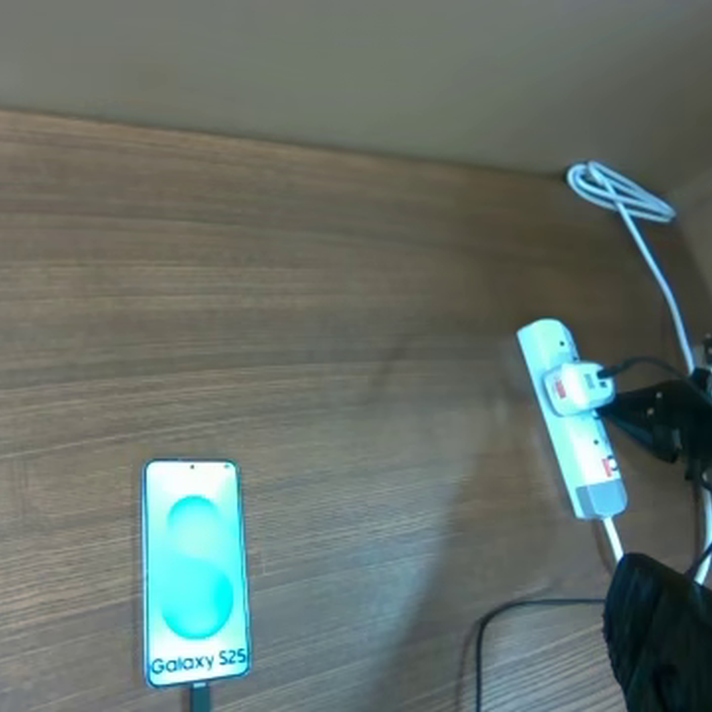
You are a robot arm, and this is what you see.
remaining stroke from the fingertips to the phone = 9.1 inches
in-plane offset from the tool axis to the phone = Left 2.8 inches, down 10.7 inches
